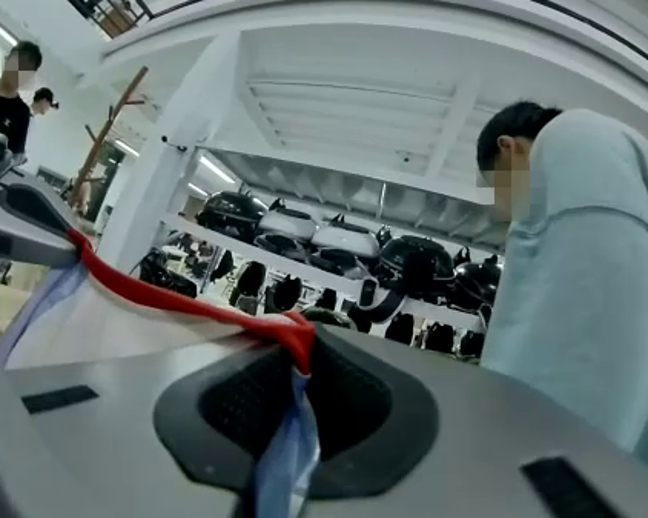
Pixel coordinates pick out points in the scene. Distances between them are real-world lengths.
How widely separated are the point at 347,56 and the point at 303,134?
1.507m

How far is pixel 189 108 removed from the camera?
916 millimetres

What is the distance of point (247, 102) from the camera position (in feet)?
6.324

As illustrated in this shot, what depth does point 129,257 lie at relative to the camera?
0.917 meters

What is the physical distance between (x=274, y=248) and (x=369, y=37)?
47.40 inches

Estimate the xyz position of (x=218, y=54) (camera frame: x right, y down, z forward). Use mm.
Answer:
(-618, -1176, 944)

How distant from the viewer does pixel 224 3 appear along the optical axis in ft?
3.013

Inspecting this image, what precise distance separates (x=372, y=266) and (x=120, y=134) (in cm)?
537.2

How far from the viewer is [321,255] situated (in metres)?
0.830

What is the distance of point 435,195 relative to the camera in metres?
0.825

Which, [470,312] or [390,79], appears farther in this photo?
[390,79]

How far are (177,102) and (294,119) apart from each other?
5.021 ft

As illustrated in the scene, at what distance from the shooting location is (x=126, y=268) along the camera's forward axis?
918mm

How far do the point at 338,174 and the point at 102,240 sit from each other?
122.6cm

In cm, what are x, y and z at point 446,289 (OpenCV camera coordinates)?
(44.2, 12.3, 81.1)

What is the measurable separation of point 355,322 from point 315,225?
0.611 meters

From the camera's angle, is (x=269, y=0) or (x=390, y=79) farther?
(x=390, y=79)

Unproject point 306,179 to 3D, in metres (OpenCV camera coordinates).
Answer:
(-0.089, -0.405, 1.127)

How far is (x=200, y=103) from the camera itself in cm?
96.1

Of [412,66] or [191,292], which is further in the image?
[412,66]

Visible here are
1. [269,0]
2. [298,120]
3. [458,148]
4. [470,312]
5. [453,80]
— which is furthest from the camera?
[298,120]

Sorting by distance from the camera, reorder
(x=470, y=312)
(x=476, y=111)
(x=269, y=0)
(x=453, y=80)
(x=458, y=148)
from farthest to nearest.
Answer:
(x=458, y=148) > (x=476, y=111) > (x=453, y=80) > (x=269, y=0) > (x=470, y=312)

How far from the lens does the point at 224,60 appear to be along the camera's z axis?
0.966 metres
